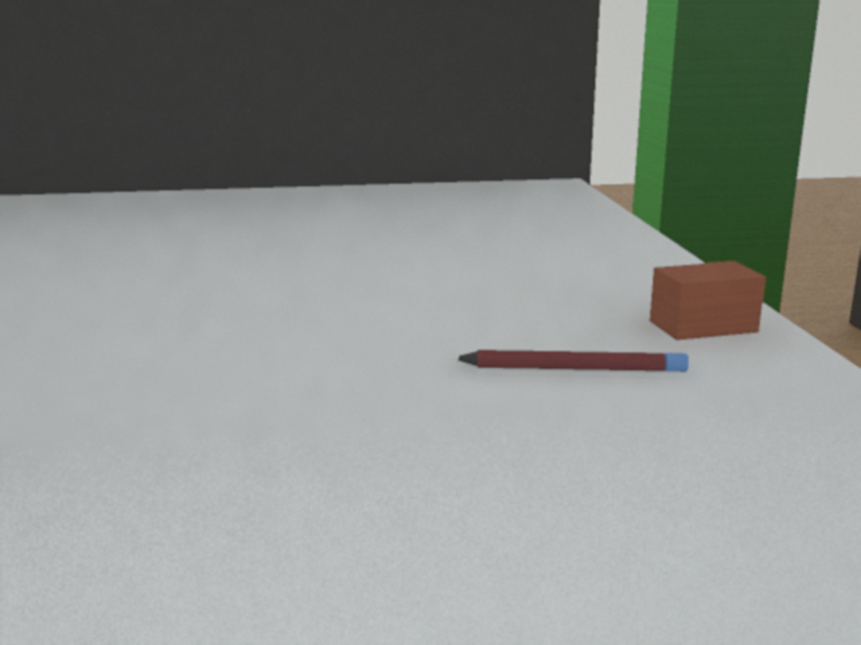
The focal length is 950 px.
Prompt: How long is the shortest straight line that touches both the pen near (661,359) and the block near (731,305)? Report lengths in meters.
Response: 0.04 meters

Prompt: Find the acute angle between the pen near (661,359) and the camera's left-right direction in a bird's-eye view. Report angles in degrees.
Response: 3 degrees

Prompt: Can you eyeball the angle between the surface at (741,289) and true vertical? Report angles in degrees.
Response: 0 degrees

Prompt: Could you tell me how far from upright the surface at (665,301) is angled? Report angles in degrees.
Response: 0 degrees

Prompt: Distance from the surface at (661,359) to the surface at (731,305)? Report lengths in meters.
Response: 0.08 meters

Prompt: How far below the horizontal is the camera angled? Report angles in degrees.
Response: 20 degrees

